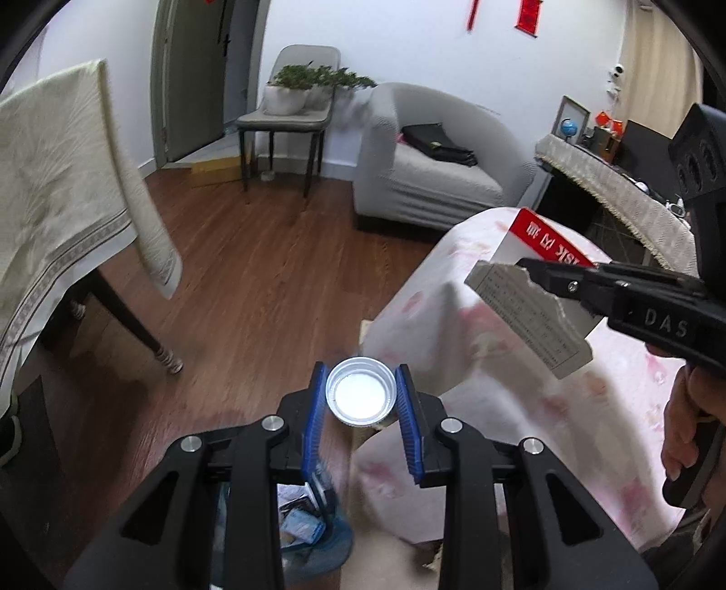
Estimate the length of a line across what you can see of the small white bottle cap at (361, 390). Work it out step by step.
Real size ≈ 3.3 cm
Edges: (361, 356), (361, 427)
Size in the image = 427 − 356 = 71 px
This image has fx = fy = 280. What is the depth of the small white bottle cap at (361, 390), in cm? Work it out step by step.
Depth = focal length × real size / size in the image = 280 × 3.3 / 71 = 13.0 cm
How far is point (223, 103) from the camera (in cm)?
190.5
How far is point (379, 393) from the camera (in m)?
0.121
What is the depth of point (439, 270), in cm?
25.0
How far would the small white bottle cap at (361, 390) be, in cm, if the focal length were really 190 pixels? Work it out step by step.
Depth = focal length × real size / size in the image = 190 × 3.3 / 71 = 8.8 cm
